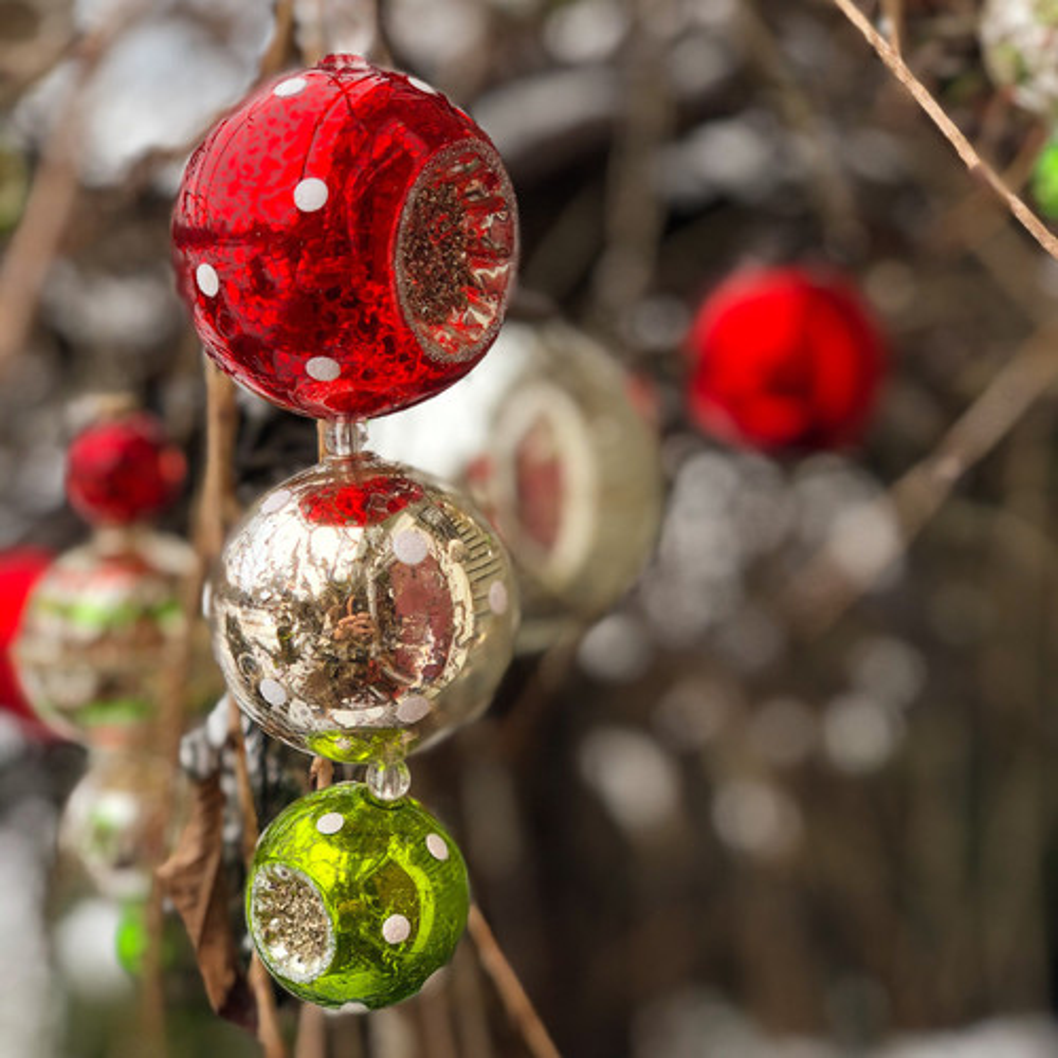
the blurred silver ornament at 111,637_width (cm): 4.8
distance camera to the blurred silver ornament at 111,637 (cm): 48.7
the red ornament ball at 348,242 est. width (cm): 5.5
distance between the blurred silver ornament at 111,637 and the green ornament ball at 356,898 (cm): 18.0
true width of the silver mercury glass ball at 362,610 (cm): 4.9
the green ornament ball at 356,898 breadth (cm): 3.6
